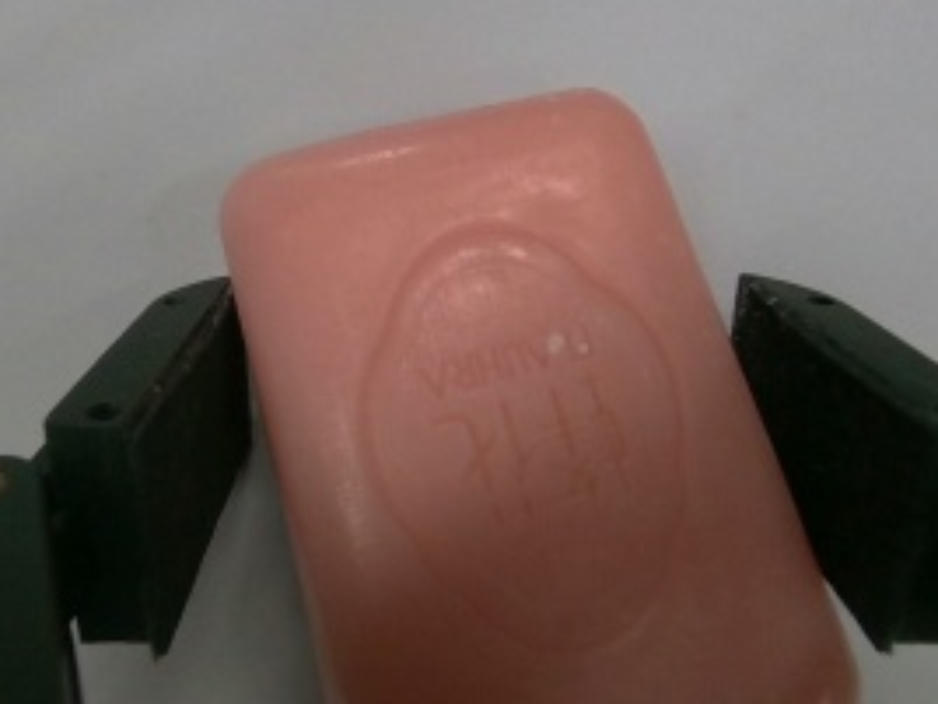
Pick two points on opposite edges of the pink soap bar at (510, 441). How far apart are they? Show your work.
Actual span ≈ 5.1 cm
Endpoints: (284, 497), (743, 385)
Span in the image = √((743 - 284)² + (497 - 385)²) = 472 px
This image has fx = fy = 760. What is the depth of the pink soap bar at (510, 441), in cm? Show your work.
Depth = focal length × actual span / span in the image = 760 × 5.1 / 472 = 8.2 cm
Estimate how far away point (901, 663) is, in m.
0.088
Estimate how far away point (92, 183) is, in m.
0.114
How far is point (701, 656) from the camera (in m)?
0.076
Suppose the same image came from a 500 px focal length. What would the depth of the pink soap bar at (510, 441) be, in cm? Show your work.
Depth = focal length × actual span / span in the image = 500 × 5.1 / 472 = 5.4 cm
